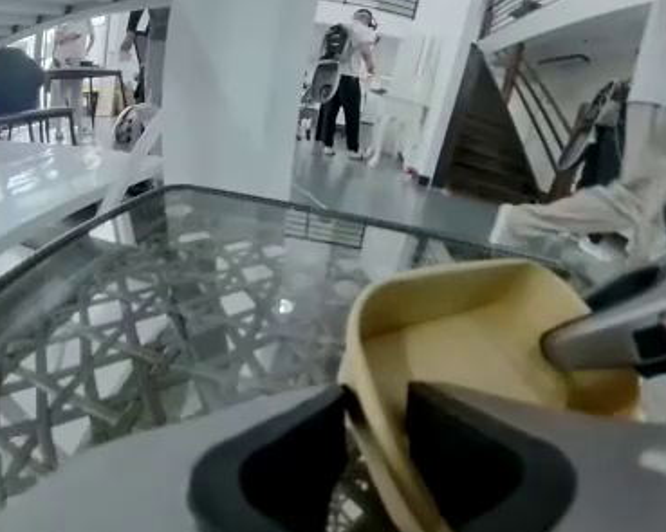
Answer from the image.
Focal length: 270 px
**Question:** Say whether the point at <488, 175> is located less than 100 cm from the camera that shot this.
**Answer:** Nope

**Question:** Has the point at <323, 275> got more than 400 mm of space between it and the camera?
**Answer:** Nope

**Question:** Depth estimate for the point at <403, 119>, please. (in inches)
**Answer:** 92.7 in

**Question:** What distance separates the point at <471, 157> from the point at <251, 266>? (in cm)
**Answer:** 290.0 cm

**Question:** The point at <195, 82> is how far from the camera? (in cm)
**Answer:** 40.5 cm

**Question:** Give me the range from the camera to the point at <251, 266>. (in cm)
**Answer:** 24.8 cm

